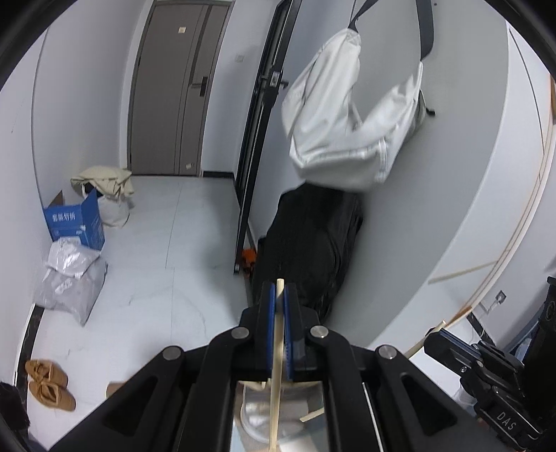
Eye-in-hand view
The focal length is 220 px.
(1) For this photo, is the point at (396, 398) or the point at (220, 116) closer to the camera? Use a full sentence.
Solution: Weighing the point at (396, 398) against the point at (220, 116) for camera distance, the nearer is the point at (396, 398).
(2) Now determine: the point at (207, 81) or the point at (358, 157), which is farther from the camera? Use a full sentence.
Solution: Between the point at (207, 81) and the point at (358, 157), the more distant from the lens is the point at (207, 81).
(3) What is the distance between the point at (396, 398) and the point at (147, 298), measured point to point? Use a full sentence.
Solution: Measured point to point, the point at (396, 398) and the point at (147, 298) are 1.11 m apart.
